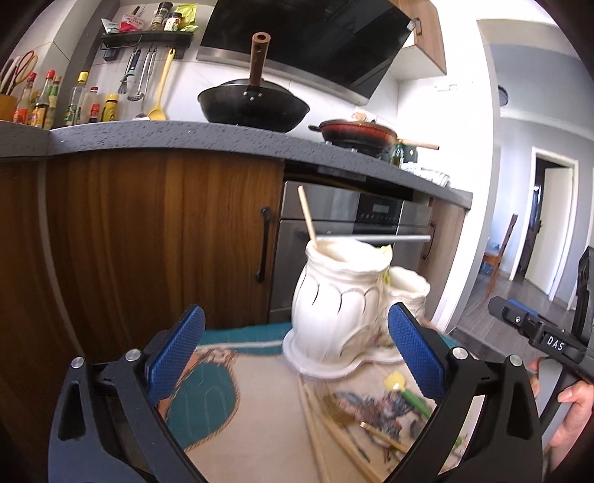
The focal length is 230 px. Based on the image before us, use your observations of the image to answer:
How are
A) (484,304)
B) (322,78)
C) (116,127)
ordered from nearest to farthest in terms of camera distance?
(116,127), (322,78), (484,304)

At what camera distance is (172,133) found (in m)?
0.278

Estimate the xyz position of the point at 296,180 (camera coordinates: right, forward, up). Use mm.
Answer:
(6, 488, 140)

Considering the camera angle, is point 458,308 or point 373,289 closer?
point 373,289

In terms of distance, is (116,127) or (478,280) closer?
(116,127)

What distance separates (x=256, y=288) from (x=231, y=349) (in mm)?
214

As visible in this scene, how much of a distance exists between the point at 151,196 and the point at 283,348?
1.005ft

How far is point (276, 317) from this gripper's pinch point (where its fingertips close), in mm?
416

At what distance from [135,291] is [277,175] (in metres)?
0.346

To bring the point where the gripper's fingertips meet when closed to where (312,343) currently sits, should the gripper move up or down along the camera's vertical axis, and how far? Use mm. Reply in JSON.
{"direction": "down", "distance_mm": 66}

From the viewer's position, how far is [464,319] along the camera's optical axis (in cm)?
127.1

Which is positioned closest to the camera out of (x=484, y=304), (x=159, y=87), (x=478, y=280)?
(x=159, y=87)

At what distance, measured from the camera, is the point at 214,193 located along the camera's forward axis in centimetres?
36.8

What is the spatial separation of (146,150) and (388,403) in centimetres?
48.5

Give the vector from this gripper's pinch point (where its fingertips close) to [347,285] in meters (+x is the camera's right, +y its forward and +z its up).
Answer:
(0.047, 0.063, -0.001)

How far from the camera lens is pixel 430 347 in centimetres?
7.0

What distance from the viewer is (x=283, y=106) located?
0.553 meters

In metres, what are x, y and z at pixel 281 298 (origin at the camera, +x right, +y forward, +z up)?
(-0.027, 0.511, -0.125)

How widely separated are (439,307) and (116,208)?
1.423 meters

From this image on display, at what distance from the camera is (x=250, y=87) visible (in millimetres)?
462

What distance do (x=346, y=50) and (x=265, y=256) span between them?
3.361ft

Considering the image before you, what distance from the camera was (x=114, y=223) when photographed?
0.965ft

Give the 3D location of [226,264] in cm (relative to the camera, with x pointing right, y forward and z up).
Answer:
(-12.7, 42.0, -3.8)

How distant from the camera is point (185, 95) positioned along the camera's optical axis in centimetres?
69.7

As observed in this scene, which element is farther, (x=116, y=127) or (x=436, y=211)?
(x=436, y=211)

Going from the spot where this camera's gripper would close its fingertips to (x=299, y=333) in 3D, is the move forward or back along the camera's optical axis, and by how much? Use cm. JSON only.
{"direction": "forward", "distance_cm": 9.6}

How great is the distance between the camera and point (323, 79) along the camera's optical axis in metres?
0.873
